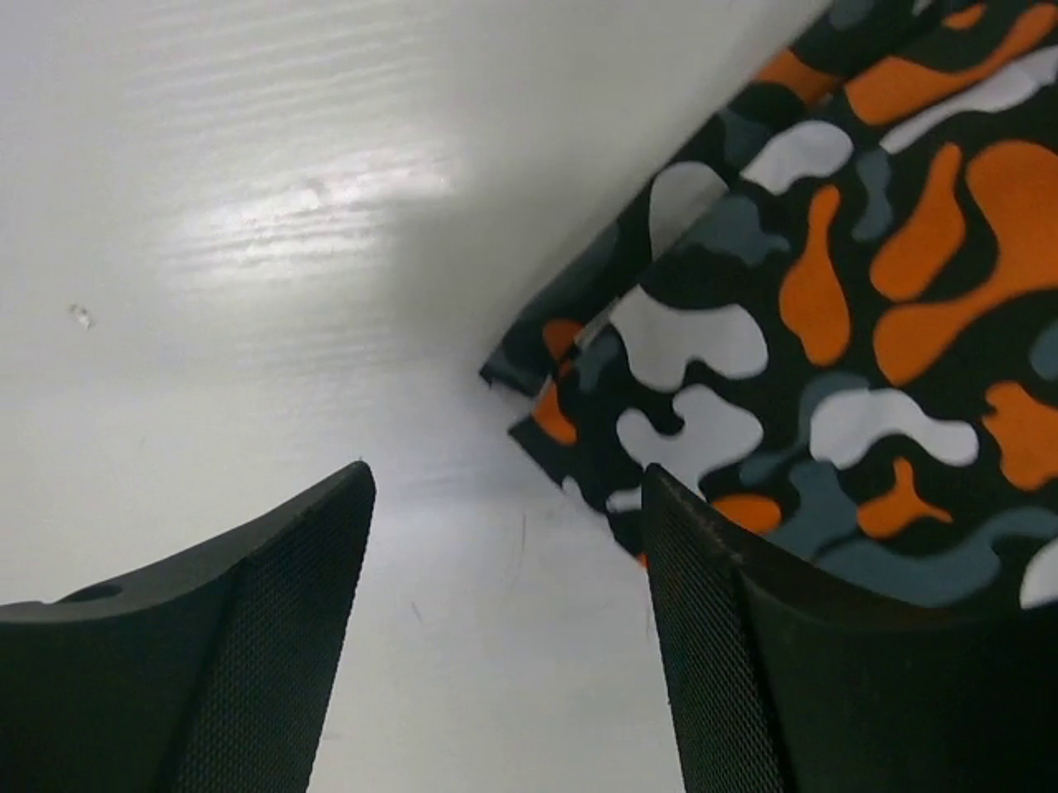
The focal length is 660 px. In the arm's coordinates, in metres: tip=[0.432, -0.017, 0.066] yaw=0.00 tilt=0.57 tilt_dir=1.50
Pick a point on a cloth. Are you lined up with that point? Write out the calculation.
Cloth: at (824, 342)
Going straight down, the gripper lands at: (507, 404)
Offset right in the image ≈ 0.095 m
Offset up in the image ≈ 0.019 m
Image right, in the arm's axes = (cos(yaw), sin(yaw)) = (cos(0.00), sin(0.00)) = (1.000, 0.000)
Image up, in the arm's axes = (-sin(yaw), cos(yaw)) = (0.000, 1.000)
Move = offset right × image right + offset up × image up = 0.095 × (1.000, 0.000) + 0.019 × (0.000, 1.000) = (0.095, 0.019) m
Goal = tip + move = (0.432, -0.017) + (0.095, 0.019) = (0.527, 0.002) m
Distance to move = √(0.095² + 0.019²) = 0.097 m
Lined up (within 0.02 m)? 0.097 ≥ 0.02, so no
